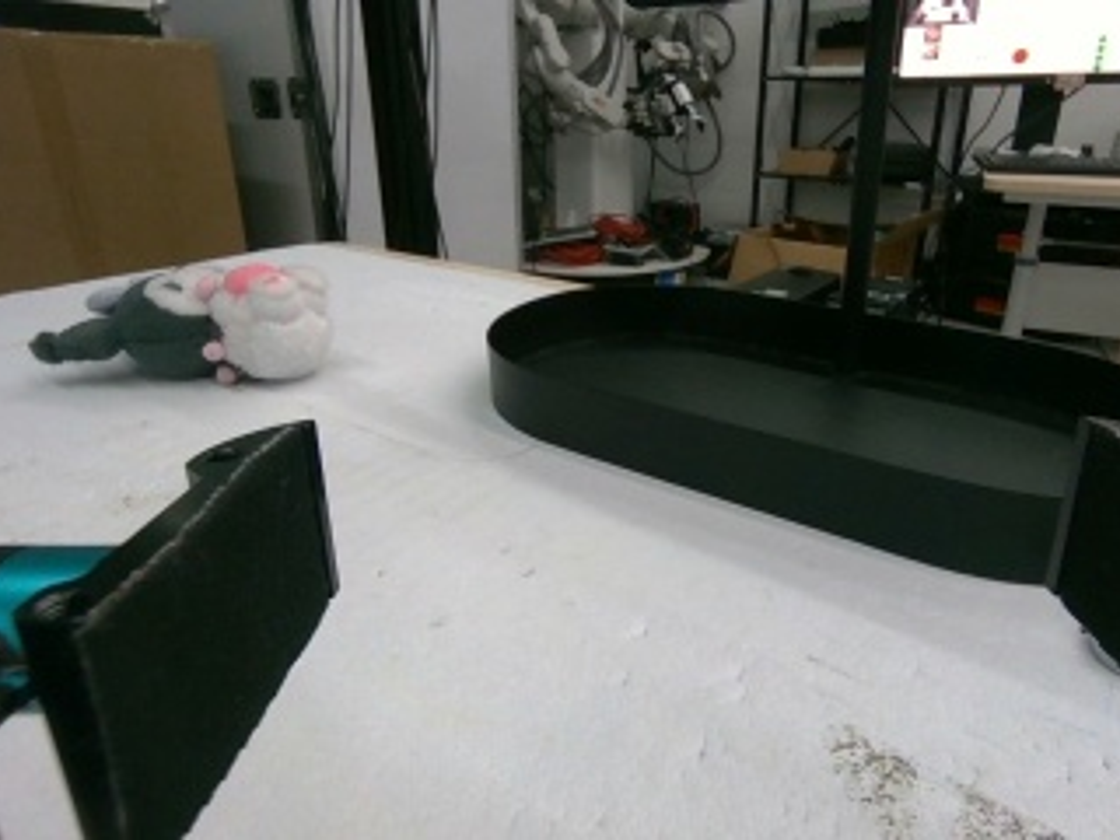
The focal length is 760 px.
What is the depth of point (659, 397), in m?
0.36
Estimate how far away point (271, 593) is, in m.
0.08
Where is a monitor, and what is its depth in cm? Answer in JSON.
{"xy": [967, 40], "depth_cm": 150.0}
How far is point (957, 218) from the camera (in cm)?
265.3
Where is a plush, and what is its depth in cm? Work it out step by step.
Location: (204, 323)
Edges: (39, 334), (325, 318)
Size in pixels = √((325 − 39)² + (334 − 318)²) = 286 px
True size ≈ 14.0 cm
Distance = focal length × true size / size in pixels = 760 × 14.0 / 286 = 37.2 cm
